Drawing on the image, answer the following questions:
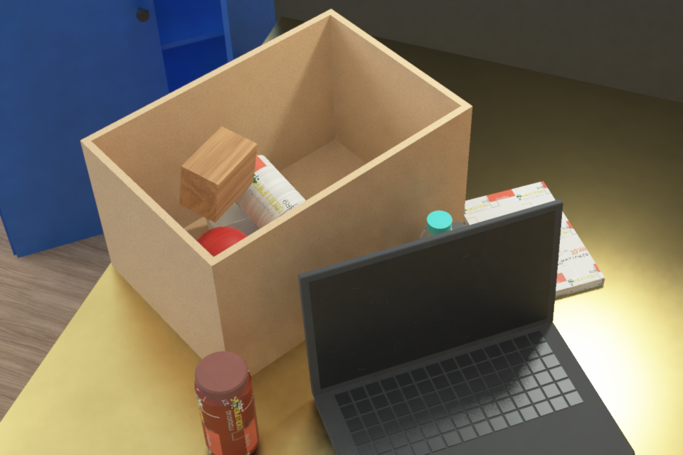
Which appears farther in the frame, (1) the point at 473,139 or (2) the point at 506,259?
(1) the point at 473,139

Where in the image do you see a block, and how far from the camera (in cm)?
[218,173], 133.1 cm

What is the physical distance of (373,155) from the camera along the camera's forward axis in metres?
1.589

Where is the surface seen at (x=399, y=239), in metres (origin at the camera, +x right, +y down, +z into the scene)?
(0.071, 0.014, 1.425)

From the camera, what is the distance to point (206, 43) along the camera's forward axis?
2.834 meters

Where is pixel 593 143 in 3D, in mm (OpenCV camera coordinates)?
(356, -119, 1638)

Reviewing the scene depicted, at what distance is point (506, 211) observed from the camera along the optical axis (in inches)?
60.33

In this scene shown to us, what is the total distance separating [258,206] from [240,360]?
9.99 inches

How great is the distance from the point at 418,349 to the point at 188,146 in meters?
0.388

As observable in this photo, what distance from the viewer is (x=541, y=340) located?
1384mm

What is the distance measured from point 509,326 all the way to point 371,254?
9.41 inches

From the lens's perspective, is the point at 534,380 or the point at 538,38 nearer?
the point at 534,380

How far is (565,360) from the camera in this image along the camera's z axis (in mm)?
1364

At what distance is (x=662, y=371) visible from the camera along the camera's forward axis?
53.71 inches

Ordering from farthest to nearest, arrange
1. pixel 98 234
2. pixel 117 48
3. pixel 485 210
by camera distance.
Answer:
pixel 98 234 → pixel 117 48 → pixel 485 210

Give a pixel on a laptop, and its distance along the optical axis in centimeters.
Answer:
[452,348], 137.0 centimeters

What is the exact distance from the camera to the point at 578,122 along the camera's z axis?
1.669m

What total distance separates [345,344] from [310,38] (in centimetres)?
42.6

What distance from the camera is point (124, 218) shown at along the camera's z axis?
135.5cm
